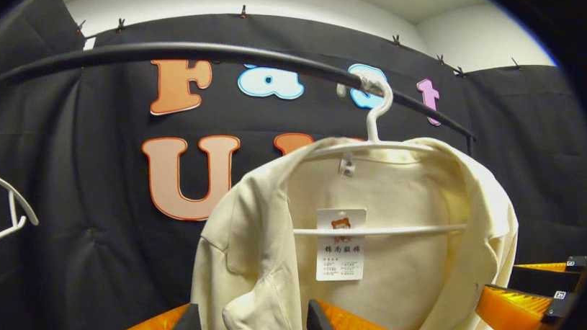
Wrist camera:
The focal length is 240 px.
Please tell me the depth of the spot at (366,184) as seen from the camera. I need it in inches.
~9.1 inches
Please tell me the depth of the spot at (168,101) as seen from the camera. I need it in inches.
~26.3 inches
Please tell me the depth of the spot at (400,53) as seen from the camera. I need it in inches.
~33.9 inches
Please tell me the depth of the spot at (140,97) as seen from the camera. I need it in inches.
~25.4 inches
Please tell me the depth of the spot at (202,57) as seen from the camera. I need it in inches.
~5.7 inches
